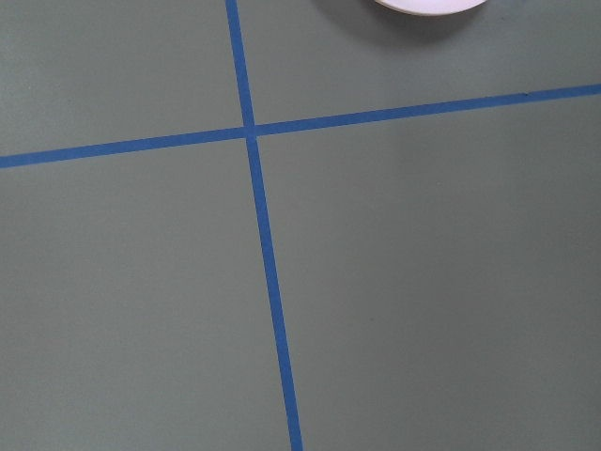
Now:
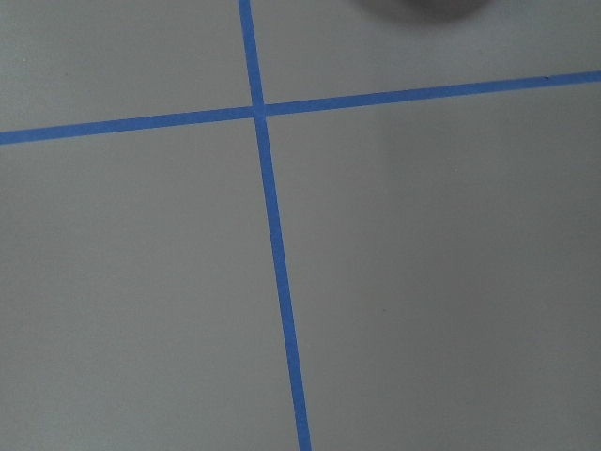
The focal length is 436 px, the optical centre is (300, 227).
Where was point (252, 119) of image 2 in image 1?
[243, 139]
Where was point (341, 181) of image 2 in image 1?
[329, 197]
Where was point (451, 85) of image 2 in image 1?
[433, 104]
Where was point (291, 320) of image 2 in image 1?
[283, 330]
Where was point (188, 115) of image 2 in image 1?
[183, 136]
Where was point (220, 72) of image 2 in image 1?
[213, 96]
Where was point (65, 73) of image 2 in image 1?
[67, 99]
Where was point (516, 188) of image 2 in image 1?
[498, 200]
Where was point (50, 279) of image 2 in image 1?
[54, 293]
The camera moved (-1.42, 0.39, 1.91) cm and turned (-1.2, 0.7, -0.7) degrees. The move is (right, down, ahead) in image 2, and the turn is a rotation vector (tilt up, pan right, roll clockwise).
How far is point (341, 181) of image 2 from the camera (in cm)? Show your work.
Match in image 1: (329, 197)
Lens distortion: small
Corrected for the turn = (329, 197) rotated by (1.2, -0.7, 0.7) degrees = (324, 188)
Shift in x = 324 − 341 = -17 px
Pixels from centre = 324 − 300 = 24 px
Depth = (focal length × move right − pixels from centre × move ahead) ÷ shift = (436 × (-1.42) − 24 × 1.91) ÷ (-17) = (-619.12 − 45.84) ÷ (-17) = -664.96 ÷ (-17) = 39.1 cm
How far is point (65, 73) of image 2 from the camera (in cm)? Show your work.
Match in image 1: (67, 99)
Lens distortion: small
Corrected for the turn = (67, 99) rotated by (1.2, -0.7, 0.7) degrees = (60, 85)
Shift in y = 85 − 73 = 12 px
Pixels from centre = 85 − 227 = -142 px
Depth = (focal length × move down − pixels from centre × move ahead) ÷ shift = (436 × 0.39 − (-142) × 1.91) ÷ 12 = (170.04 − (-271.22)) ÷ 12 = 441.26 ÷ 12 = 36.8 cm
